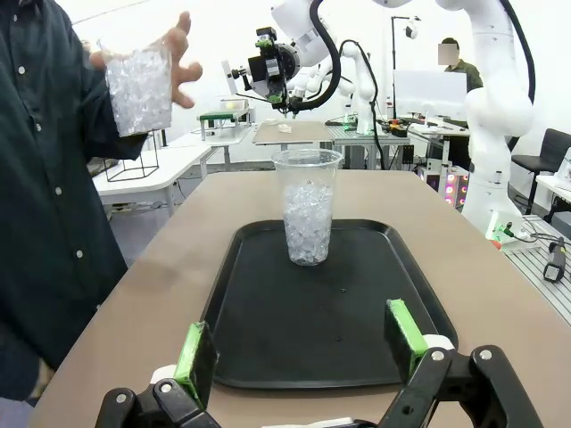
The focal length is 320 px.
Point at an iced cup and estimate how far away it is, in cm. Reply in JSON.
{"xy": [306, 169], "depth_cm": 37.3}
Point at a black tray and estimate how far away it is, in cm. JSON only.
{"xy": [294, 327], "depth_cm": 33.4}
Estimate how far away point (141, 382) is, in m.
0.260
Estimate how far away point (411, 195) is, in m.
0.695
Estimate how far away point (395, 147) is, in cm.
245.4
